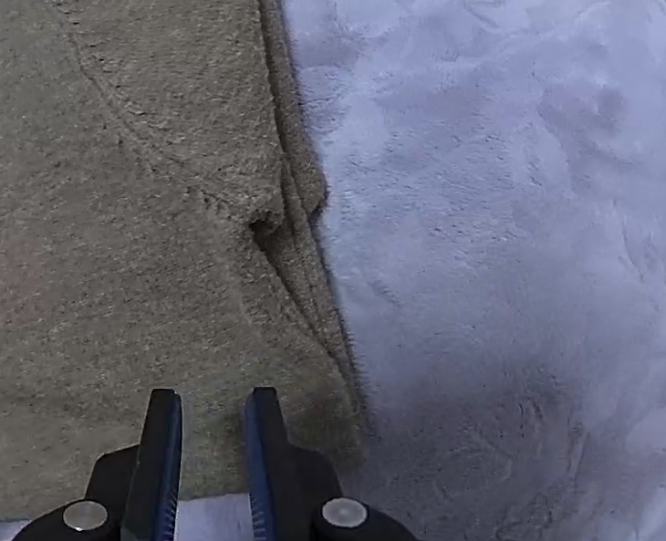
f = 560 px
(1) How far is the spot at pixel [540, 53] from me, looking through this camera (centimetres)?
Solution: 17.4
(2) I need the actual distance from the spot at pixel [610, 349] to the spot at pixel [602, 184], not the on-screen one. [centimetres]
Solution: 5.3
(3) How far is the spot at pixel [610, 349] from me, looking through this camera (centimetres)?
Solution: 16.8
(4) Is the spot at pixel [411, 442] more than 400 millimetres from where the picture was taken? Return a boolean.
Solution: False
